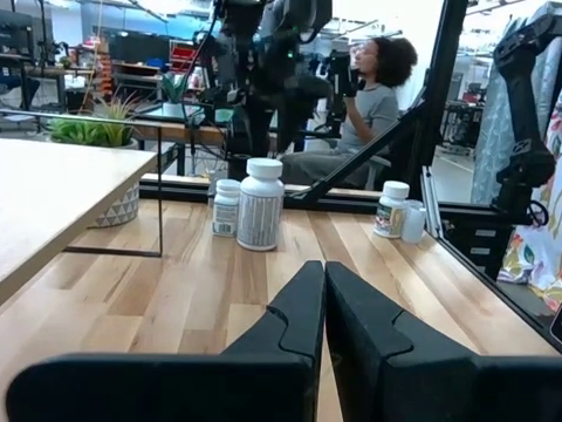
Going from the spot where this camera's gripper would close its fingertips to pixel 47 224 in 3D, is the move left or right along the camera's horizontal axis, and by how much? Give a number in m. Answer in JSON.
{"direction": "left", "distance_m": 0.165}

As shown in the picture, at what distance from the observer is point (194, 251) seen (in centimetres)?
56.6

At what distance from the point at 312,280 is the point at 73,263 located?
1.629 ft

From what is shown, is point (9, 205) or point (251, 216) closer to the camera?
point (9, 205)

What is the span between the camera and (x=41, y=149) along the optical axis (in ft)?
1.410

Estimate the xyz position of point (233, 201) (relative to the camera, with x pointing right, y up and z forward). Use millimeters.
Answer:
(-76, 16, 619)

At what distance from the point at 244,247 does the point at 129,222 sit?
0.664 feet

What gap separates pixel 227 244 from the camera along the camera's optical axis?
1.965 feet

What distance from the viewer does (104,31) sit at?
15.357 ft

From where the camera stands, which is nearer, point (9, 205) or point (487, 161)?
point (9, 205)

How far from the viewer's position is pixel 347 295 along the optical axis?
81 millimetres

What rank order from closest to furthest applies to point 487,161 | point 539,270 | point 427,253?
point 427,253, point 539,270, point 487,161

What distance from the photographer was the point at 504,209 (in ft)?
2.724

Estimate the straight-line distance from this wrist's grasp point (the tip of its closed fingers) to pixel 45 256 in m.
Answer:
0.190

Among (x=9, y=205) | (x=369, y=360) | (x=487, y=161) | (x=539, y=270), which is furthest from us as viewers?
(x=487, y=161)

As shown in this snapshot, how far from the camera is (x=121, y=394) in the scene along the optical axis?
3.5cm

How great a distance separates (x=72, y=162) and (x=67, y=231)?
6.91 inches

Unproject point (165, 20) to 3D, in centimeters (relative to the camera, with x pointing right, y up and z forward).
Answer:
(-141.4, 234.0, 470.5)

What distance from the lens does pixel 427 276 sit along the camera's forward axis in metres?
0.558

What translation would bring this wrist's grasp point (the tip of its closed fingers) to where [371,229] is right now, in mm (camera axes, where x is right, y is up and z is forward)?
(159, -15, 608)

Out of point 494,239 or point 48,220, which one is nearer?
point 48,220

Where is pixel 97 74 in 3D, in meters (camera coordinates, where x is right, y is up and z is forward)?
(-2.272, 1.695, 4.779)

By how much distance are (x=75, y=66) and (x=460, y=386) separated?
221.19 inches

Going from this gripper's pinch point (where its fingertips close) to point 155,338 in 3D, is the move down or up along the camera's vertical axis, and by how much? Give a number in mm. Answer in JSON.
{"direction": "down", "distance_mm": 106}

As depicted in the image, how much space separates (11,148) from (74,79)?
5.123 metres

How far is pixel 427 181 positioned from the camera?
75.6 centimetres

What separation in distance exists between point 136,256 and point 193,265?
0.082 m
